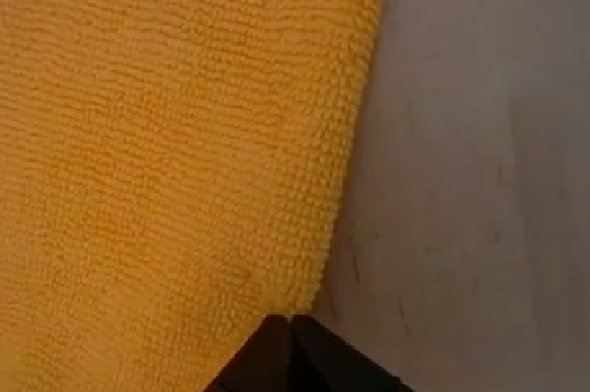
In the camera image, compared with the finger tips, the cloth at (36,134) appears higher.
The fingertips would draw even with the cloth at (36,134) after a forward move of 3.3 cm.
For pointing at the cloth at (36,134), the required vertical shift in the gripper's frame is up.
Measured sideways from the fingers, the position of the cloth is 6.2 cm to the left.
